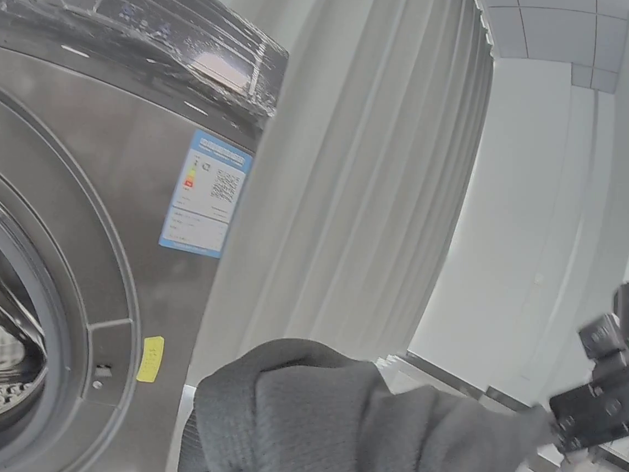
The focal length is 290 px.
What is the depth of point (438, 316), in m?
2.17
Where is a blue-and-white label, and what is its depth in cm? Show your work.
Location: (215, 170)
Endpoints: (187, 251), (225, 142)
Span in the image = √((225 - 187)² + (251 - 142)²) = 115 px
Actual span ≈ 11.0 cm
Depth = focal length × actual span / span in the image = 290 × 11.0 / 115 = 27.7 cm
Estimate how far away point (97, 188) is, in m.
0.20
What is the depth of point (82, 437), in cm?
25.3
